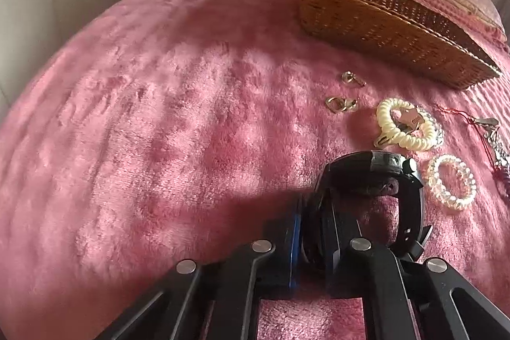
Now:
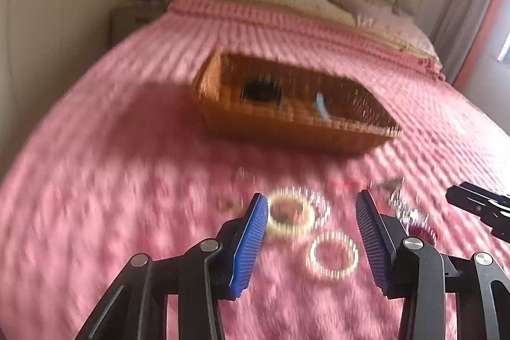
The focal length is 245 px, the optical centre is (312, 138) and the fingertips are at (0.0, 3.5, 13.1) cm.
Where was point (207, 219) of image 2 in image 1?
[312, 116]
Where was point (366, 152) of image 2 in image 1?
[463, 88]
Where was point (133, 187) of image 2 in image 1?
[211, 72]
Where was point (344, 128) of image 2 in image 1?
[458, 51]
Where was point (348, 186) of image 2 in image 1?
[453, 115]
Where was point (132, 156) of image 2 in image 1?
[211, 42]
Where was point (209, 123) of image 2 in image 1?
[307, 23]
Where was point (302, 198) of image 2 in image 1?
[418, 111]
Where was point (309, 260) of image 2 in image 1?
[431, 180]
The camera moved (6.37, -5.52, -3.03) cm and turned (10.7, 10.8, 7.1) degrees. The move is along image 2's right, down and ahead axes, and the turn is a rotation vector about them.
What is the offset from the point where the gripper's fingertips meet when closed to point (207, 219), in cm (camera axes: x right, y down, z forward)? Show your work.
In image 1: (312, 116)
Lens distortion: too large to triangulate
Depth ≈ 19.7 cm
Right of the camera ≈ -9.5 cm
Down from the camera ≈ 7.3 cm
Offset = (right, down, depth) - fingertips = (-9.5, 7.3, 19.7) - (0.0, 3.5, 13.1) = (-9.5, 3.8, 6.6) cm
Would closing now pinch that exact spot? no
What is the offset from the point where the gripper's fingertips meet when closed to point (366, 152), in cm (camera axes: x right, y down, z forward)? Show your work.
In image 1: (463, 88)
Lens distortion: too large to triangulate
Depth ≈ 35.6 cm
Right of the camera = (x - centre x) × depth / focal length = (366 - 312) × 35.6 / 245 = 7.8 cm
Down from the camera = (y - centre y) × depth / focal length = (152 - 138) × 35.6 / 245 = 2.0 cm
Offset = (right, down, depth) - fingertips = (7.8, 2.0, 35.6) - (0.0, 3.5, 13.1) = (7.8, -1.5, 22.5) cm
Would closing now pinch that exact spot? no
